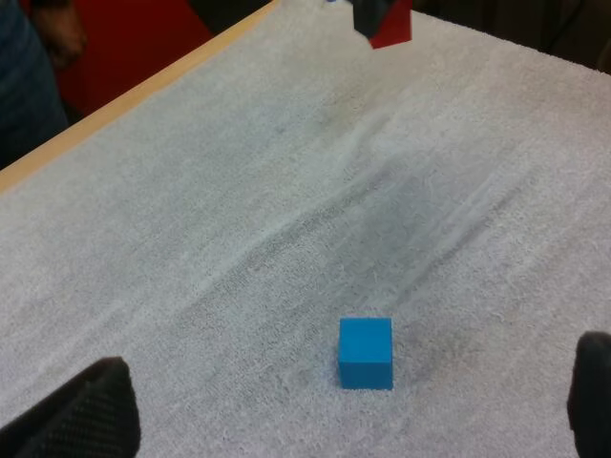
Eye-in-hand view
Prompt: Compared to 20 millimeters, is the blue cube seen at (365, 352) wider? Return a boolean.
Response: true

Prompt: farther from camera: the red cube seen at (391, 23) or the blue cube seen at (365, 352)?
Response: Given the red cube seen at (391, 23) and the blue cube seen at (365, 352), the farther one from the lens is the red cube.

